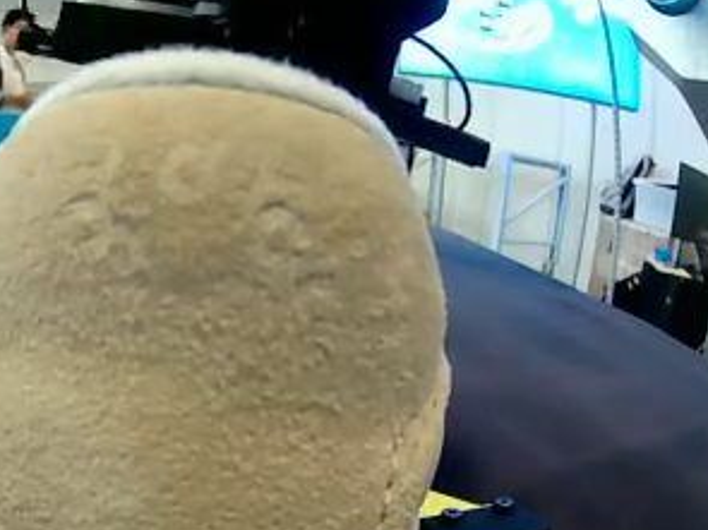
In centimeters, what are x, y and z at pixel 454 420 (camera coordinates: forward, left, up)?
(22.7, -5.0, -7.0)

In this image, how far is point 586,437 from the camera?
224 mm

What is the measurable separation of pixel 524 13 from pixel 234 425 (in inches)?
83.74

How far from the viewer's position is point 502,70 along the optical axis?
6.051 feet

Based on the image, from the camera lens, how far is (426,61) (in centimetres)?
189.8

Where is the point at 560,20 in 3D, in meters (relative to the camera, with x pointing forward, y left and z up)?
(1.746, -0.894, 0.935)

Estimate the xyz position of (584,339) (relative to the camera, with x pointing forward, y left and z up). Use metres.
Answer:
(0.368, -0.185, -0.053)

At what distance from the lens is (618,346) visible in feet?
1.186

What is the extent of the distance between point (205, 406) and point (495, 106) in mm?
3741

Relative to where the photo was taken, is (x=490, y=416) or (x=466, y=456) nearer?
(x=466, y=456)

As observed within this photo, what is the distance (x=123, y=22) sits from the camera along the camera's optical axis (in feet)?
0.347

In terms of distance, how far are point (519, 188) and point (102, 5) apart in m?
3.642

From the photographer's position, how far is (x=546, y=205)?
3.409 meters

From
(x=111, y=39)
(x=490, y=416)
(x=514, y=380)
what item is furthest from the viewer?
(x=514, y=380)

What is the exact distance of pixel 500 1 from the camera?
178.5cm

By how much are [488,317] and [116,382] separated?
0.367 m

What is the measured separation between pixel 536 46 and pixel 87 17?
2.034m

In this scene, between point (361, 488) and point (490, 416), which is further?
point (490, 416)

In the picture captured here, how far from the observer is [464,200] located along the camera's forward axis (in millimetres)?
3817

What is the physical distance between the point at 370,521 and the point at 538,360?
292 millimetres

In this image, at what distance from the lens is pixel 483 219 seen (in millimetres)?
3682

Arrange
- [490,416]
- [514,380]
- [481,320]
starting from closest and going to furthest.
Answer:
[490,416]
[514,380]
[481,320]
